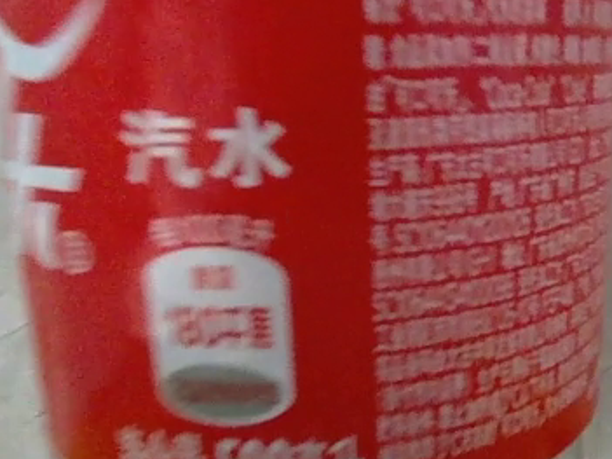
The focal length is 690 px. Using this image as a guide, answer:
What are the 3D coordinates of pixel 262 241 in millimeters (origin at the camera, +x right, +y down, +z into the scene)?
(-3, 1, 50)

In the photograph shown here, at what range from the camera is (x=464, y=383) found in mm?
54

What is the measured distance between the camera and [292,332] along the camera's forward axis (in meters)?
0.051

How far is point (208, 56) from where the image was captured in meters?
0.047

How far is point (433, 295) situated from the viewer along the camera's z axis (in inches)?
2.02

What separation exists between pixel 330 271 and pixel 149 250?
0.014 meters

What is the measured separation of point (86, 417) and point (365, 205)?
31 mm

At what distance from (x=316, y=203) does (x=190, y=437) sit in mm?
21

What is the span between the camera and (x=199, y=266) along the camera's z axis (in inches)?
2.01

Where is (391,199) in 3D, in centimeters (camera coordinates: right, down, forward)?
(0.6, -0.2, 4.9)

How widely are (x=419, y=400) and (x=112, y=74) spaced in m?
0.033

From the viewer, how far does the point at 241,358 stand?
0.169 feet

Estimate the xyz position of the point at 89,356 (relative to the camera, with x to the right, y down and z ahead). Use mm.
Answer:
(-17, 10, 57)

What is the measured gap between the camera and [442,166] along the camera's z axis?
0.050 m

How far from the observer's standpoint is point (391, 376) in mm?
52

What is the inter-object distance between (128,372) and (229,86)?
0.024 meters

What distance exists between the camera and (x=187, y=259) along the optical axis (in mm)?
51

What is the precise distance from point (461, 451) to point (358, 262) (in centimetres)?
1.9
